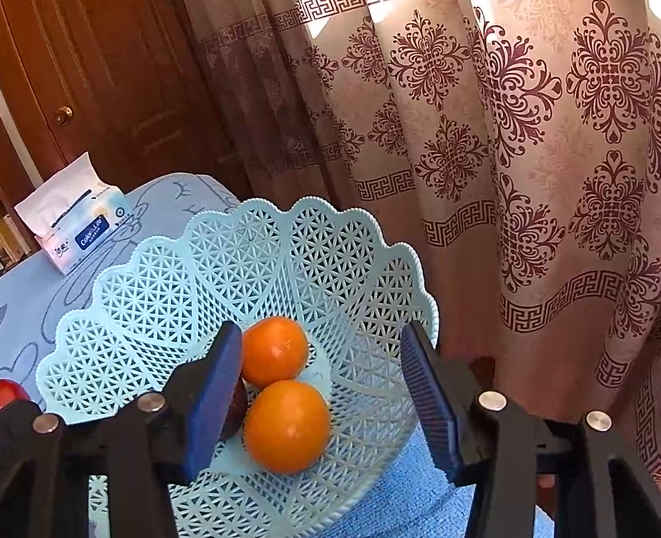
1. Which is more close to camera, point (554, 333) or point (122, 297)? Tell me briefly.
Point (122, 297).
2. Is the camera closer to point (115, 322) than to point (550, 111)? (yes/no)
yes
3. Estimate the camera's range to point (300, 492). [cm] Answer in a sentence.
The depth is 13.3 centimetres.
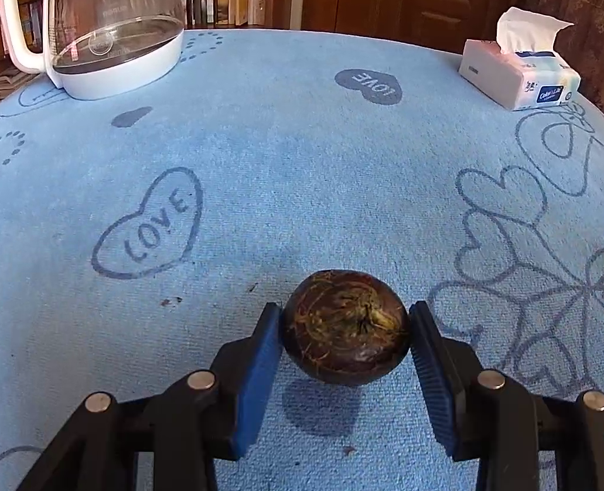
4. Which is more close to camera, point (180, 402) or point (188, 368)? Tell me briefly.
Point (180, 402).
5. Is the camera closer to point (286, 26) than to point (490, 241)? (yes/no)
no
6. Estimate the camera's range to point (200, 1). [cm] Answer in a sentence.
The depth is 100.8 centimetres.
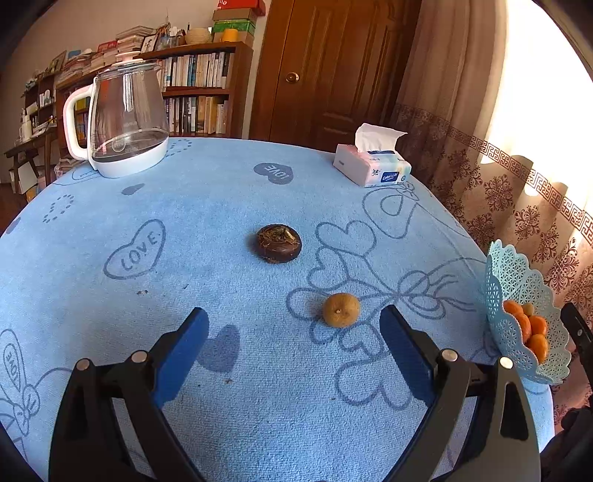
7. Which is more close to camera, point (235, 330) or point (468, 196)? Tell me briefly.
Point (235, 330).
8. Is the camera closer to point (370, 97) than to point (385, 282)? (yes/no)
no
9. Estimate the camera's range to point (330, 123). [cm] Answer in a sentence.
The depth is 119.1 centimetres.
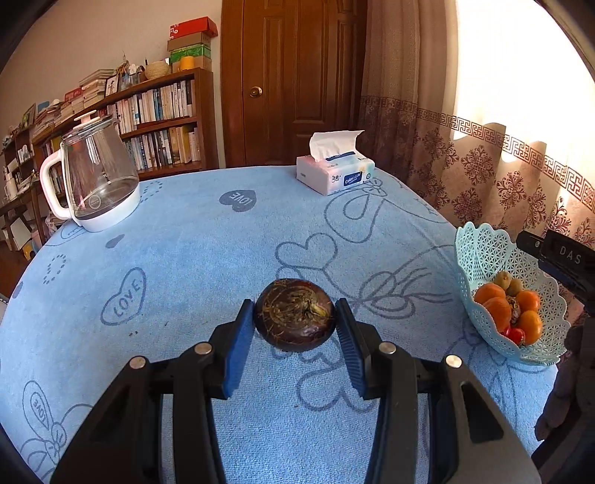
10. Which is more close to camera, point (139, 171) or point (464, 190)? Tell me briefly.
Point (464, 190).
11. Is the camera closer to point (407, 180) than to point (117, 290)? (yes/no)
no
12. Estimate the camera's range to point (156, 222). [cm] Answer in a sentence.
The depth is 30.8 centimetres.
